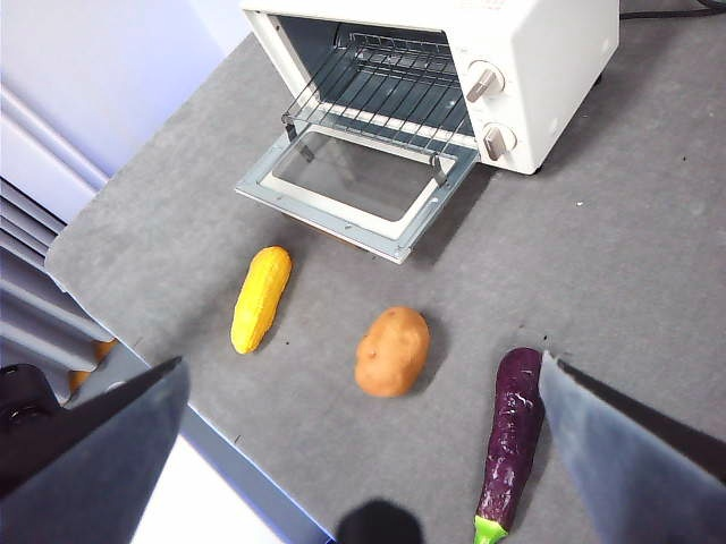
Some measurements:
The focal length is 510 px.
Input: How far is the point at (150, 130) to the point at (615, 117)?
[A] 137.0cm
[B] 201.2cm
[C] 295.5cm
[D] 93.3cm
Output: A
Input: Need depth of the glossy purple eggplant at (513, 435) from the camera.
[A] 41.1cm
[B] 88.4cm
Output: A
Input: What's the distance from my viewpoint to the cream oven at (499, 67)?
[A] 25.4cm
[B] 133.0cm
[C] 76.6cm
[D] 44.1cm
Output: D
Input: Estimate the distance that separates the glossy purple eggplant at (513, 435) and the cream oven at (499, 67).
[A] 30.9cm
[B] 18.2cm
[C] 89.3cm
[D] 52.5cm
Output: A
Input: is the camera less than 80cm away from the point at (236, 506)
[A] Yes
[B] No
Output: A
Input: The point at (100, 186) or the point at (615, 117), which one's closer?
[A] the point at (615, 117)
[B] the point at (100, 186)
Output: A
